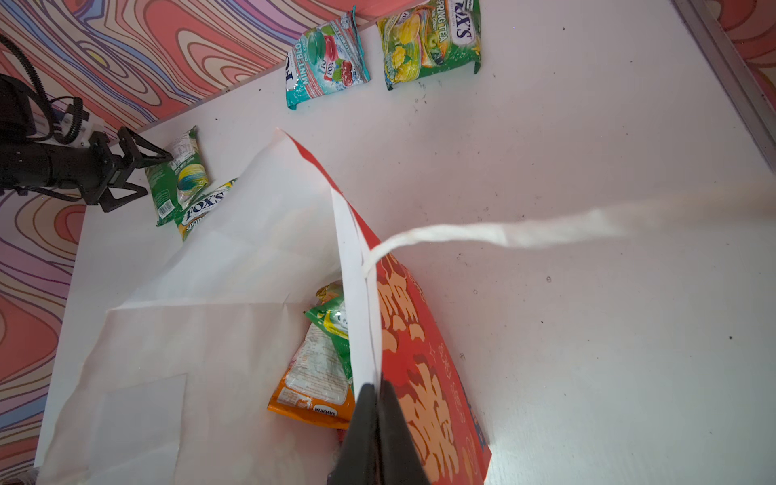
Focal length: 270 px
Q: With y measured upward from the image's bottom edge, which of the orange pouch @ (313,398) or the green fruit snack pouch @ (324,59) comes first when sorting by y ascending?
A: The orange pouch.
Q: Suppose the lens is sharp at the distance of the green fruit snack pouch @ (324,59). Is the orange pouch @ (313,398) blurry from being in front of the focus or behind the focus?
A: In front of the focus.
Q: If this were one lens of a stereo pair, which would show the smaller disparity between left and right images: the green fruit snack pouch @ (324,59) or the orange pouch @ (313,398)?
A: The green fruit snack pouch.
